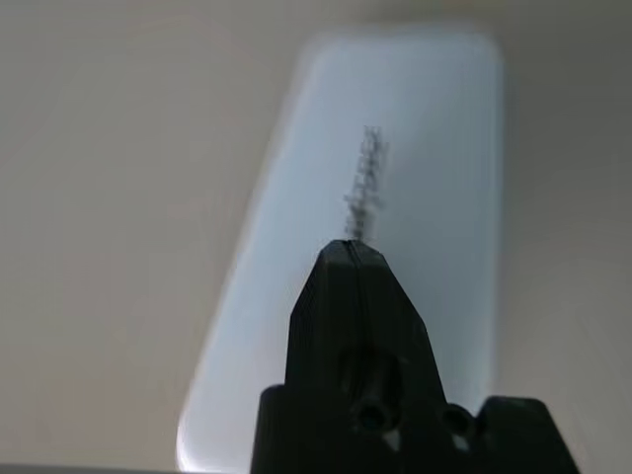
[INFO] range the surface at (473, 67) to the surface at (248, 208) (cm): 13
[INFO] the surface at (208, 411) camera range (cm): 14
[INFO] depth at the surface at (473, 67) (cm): 19
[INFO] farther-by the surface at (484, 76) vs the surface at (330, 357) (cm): 11
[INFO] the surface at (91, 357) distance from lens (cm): 17
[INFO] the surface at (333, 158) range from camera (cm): 18
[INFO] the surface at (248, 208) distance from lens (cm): 18
